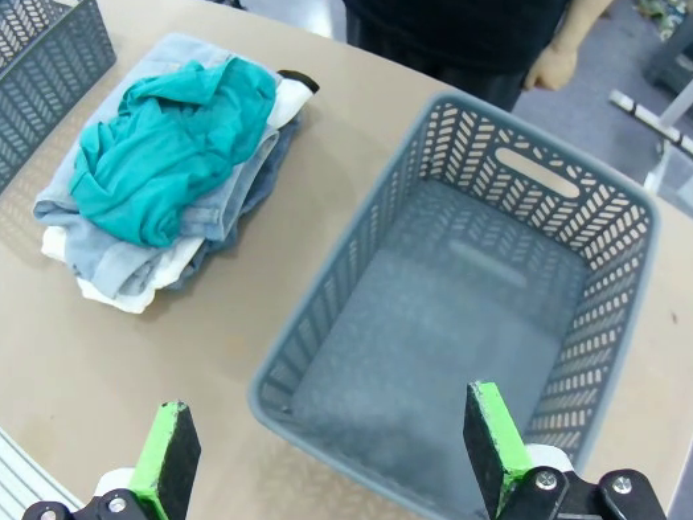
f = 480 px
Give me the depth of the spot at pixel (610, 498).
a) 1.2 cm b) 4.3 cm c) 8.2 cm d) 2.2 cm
c)

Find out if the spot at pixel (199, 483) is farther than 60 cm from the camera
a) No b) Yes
a)

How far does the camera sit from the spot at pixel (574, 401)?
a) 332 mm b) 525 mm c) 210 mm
a)

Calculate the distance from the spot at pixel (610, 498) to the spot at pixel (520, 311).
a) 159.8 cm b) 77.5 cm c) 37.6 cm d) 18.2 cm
c)

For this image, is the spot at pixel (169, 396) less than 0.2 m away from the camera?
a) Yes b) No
b)

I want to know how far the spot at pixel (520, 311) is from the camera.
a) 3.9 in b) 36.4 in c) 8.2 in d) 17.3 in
d)

